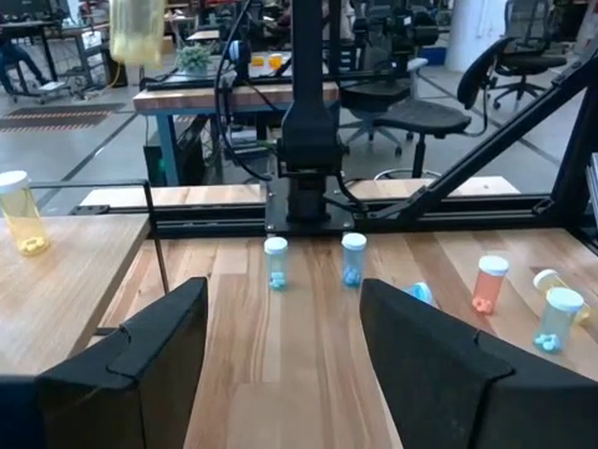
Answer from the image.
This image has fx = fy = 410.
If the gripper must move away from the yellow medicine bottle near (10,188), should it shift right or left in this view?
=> Right.
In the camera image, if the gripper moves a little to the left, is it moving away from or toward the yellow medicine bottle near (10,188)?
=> Toward.
